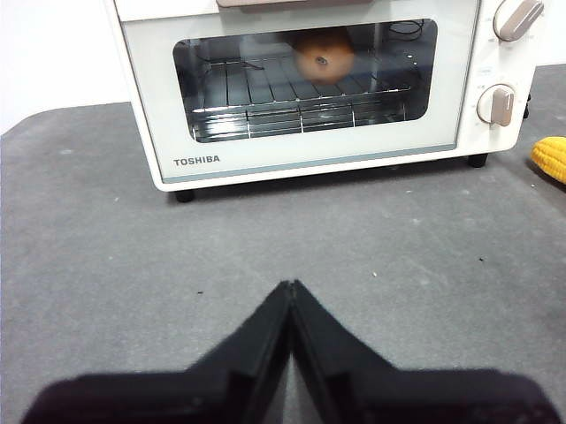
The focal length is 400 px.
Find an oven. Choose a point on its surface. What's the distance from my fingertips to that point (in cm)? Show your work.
Where the fingertips would meet: at (292, 308), depth: about 12.3 cm
Oven: at (321, 79), depth: about 35.0 cm
Forward = object depth - fingertip depth = 35.0 - 12.3 = 22.7 cm
Right of the fingertips: about 2.7 cm
Down from the fingertips: about -14.5 cm
Total distance = sqrt(forward^2 + right^2 + down^2) = sqrt(22.7^2 + 2.7^2 + (-14.5)^2) = 27.1 cm
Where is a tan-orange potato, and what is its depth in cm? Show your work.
Pixel: (325, 55)
Edge pixels: (294, 60), (353, 54)
Size in pixels = sqrt((353 - 294)^2 + (60 - 54)^2) = 59 px
True size: about 5.0 cm
Distance from the camera = focal length * true size / size in pixels = 400 * 5.0 / 59 = 33.9 cm
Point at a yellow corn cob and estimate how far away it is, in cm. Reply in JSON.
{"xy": [549, 150], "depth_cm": 40.4}
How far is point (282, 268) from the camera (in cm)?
31.8
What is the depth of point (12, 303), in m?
0.305
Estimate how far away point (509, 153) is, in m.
0.462
